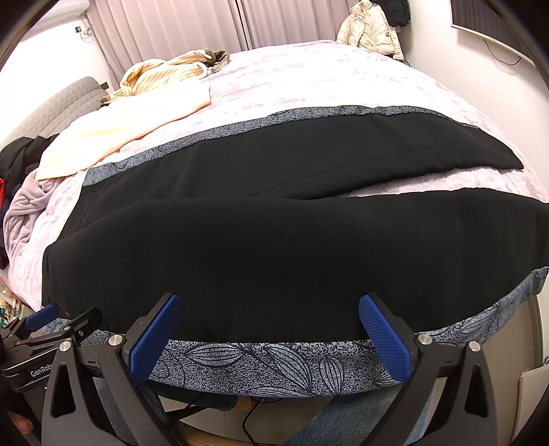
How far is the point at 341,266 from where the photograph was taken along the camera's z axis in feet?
0.41

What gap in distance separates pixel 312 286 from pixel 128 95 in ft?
3.73

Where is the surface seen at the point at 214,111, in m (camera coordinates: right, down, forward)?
(-0.117, -0.266, 0.392)

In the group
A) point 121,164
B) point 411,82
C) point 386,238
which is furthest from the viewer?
point 411,82

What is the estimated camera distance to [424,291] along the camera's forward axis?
0.11 m

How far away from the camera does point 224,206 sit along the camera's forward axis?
0.15 m

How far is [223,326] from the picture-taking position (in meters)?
0.13

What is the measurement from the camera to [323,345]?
112mm

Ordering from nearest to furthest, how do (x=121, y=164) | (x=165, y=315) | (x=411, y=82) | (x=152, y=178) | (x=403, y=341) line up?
1. (x=403, y=341)
2. (x=165, y=315)
3. (x=152, y=178)
4. (x=121, y=164)
5. (x=411, y=82)

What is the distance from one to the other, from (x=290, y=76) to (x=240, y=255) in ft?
1.77

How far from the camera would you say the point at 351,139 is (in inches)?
8.03

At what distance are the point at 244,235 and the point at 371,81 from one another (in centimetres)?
50.3

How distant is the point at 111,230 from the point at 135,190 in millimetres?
125

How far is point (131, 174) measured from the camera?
28.3 centimetres

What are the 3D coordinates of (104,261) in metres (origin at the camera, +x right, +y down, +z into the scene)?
(-0.148, 0.025, 0.148)

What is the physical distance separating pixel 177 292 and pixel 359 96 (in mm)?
417

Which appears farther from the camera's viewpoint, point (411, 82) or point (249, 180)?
point (411, 82)

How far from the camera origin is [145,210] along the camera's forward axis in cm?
15.3

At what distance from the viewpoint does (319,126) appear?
0.23 m

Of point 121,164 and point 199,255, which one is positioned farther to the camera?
point 121,164

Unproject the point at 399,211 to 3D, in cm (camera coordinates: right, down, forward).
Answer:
(10.1, -1.7, 14.1)

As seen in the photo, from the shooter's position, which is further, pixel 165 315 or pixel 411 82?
pixel 411 82

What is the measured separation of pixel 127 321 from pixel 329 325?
153mm
